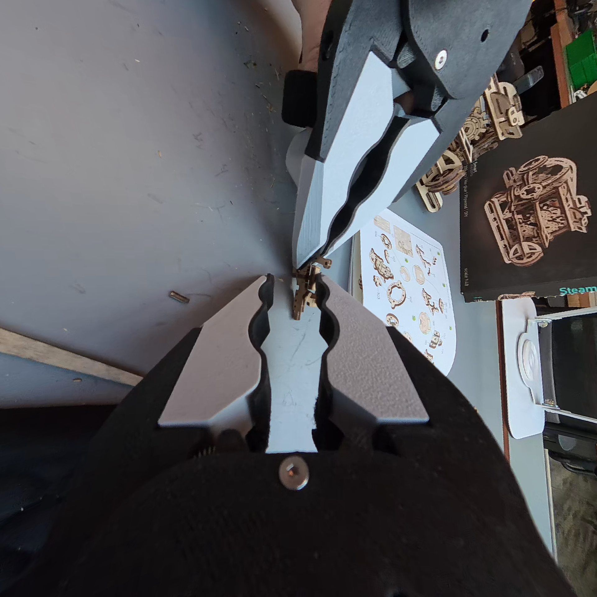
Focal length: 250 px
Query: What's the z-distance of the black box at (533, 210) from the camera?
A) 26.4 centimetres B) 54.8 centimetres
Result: A
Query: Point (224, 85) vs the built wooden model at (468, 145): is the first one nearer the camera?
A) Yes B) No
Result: A
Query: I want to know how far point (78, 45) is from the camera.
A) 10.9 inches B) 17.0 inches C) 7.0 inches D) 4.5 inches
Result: D
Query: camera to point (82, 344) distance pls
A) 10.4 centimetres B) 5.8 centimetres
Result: A
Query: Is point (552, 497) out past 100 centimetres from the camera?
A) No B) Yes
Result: B
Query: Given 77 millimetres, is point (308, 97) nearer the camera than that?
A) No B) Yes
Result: A
